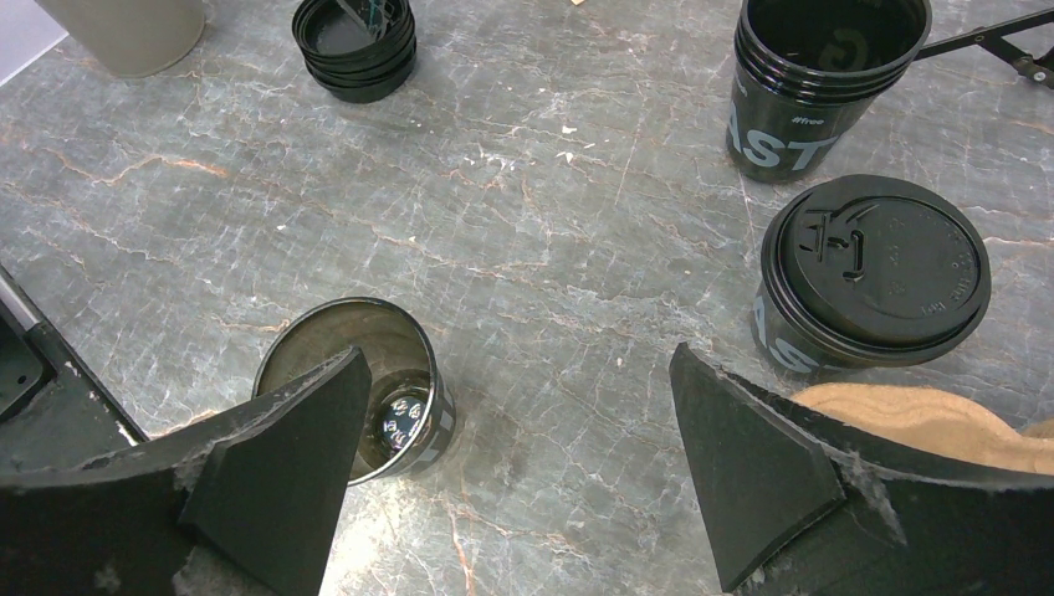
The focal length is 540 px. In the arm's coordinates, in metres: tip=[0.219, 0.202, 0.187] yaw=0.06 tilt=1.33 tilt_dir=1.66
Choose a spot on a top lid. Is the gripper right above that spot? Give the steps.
Top lid: at (884, 257)
Going straight down, the gripper lands at: (561, 458)
Gap right in the image: about 0.146 m
Gap up in the image: about 0.064 m
Image right, in the arm's axes = (cos(yaw), sin(yaw)) = (cos(0.06), sin(0.06)) = (0.998, 0.060)
Image up, in the arm's axes = (-sin(yaw), cos(yaw)) = (-0.060, 0.998)
Move = gap right * image right + gap up * image up = 0.146 * (0.998, 0.060) + 0.064 * (-0.060, 0.998) = (0.142, 0.073) m
New position = tip + move = (0.219, 0.202) + (0.142, 0.073) = (0.361, 0.275) m
Length of the move = sqrt(0.142^2 + 0.073^2) = 0.160 m
Lined up (within 0.02 m)? 0.160 >= 0.02, so no
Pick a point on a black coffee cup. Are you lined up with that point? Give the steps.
Black coffee cup: at (824, 52)
Going straight down, the gripper lands at: (561, 458)
Gap right in the image: about 0.172 m
Gap up in the image: about 0.227 m
Image right, in the arm's axes = (cos(yaw), sin(yaw)) = (cos(0.06), sin(0.06)) = (0.998, 0.060)
Image up, in the arm's axes = (-sin(yaw), cos(yaw)) = (-0.060, 0.998)
Move = gap right * image right + gap up * image up = 0.172 * (0.998, 0.060) + 0.227 * (-0.060, 0.998) = (0.158, 0.237) m
New position = tip + move = (0.219, 0.202) + (0.158, 0.237) = (0.377, 0.439) m
Length of the move = sqrt(0.158^2 + 0.237^2) = 0.285 m
Lined up (within 0.02 m)? 0.285 >= 0.02, so no
